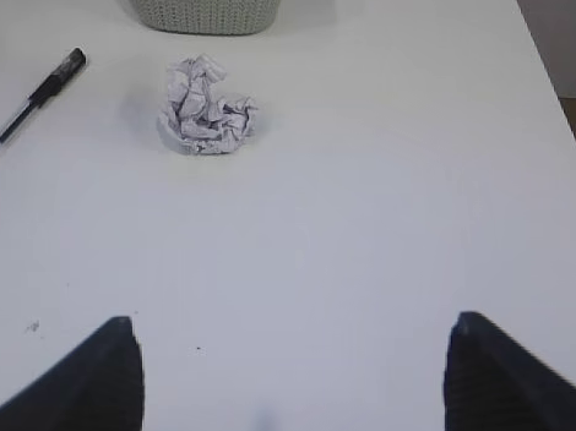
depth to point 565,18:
1431 millimeters
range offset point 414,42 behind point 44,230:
166 millimeters
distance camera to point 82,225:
396 millimeters
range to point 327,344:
359 millimeters
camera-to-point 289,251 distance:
398 millimeters
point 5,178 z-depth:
414 millimeters
